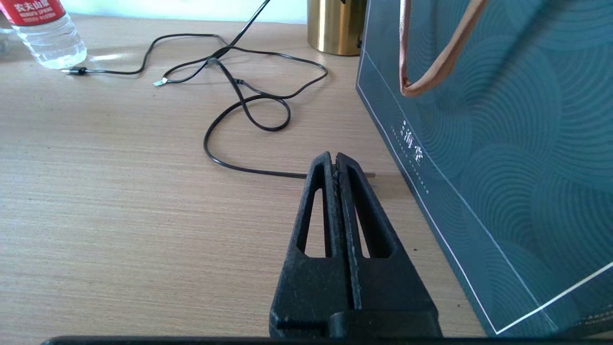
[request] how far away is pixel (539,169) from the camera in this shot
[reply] I'd estimate 15.2 cm.
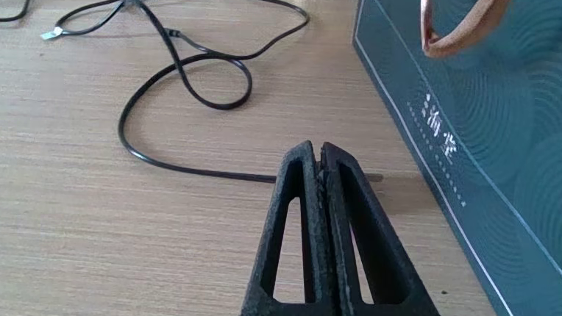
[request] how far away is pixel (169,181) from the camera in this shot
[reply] I'd estimate 31.0 cm.
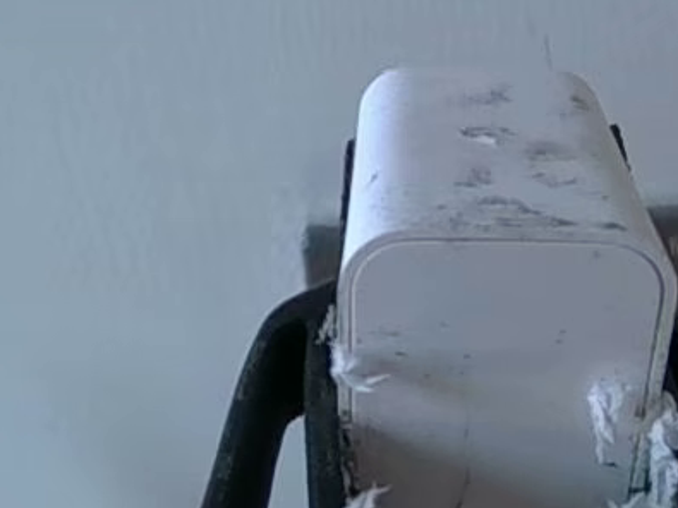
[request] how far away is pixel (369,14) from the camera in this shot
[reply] I'd estimate 24.1 cm.
